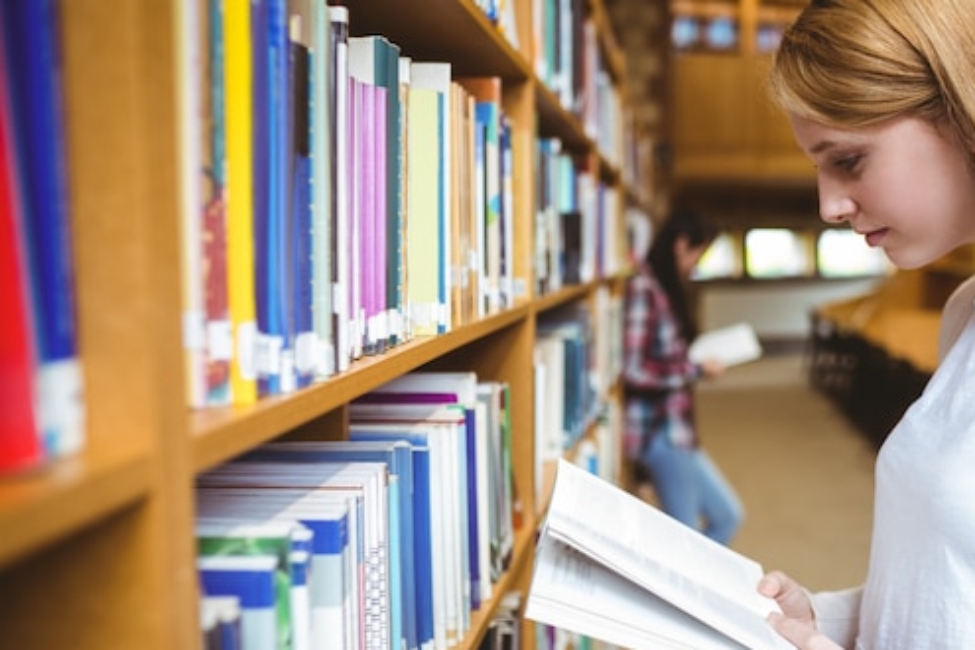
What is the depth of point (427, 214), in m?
1.26
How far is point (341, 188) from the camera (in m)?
0.92
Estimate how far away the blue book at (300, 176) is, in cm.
81.2
